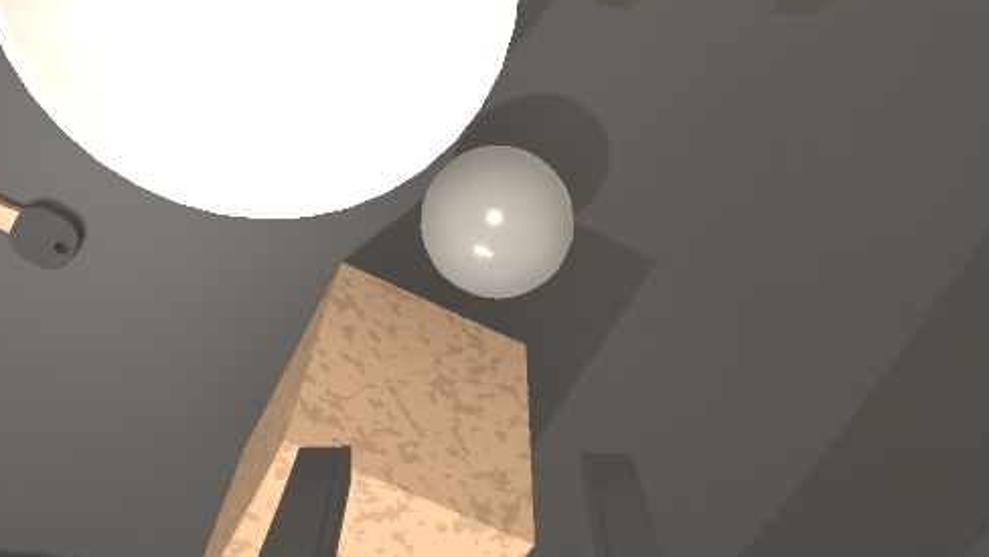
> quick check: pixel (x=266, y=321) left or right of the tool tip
left
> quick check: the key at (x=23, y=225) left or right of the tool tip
left
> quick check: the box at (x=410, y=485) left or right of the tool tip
left
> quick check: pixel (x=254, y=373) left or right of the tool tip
left
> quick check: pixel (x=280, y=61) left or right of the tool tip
left
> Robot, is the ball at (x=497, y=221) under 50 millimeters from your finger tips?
No.
